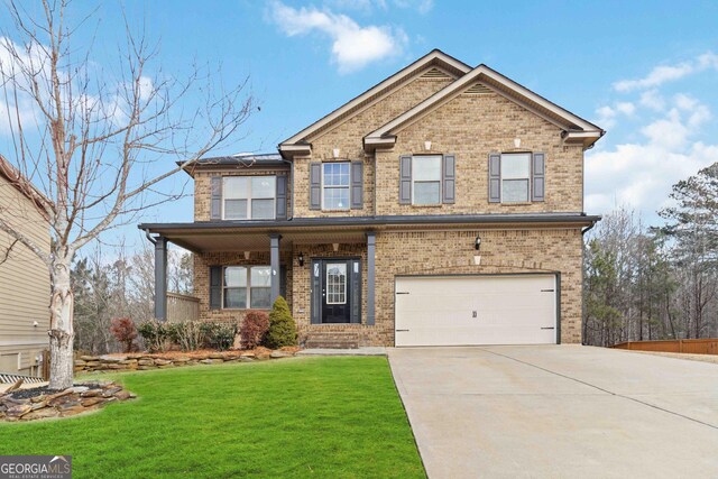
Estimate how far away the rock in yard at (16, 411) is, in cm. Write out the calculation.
Edges: (6, 413), (31, 407)
Actual size ≈ 32.7 cm
Size in pixels = √((31 − 6)² + (413 − 407)²) = 26 px
Focal length ≈ 470 px
Distance from the camera = focal length × actual size ÷ size in pixels = 470 × 32.7 ÷ 26 = 591.1 cm
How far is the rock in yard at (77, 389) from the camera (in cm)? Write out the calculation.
Edges: (65, 389), (88, 389)
Actual size ≈ 31.7 cm
Size in pixels = 88 − 65 = 23 px
Distance from the camera = focal length × actual size ÷ size in pixels = 470 × 31.7 ÷ 23 = 647.8 cm
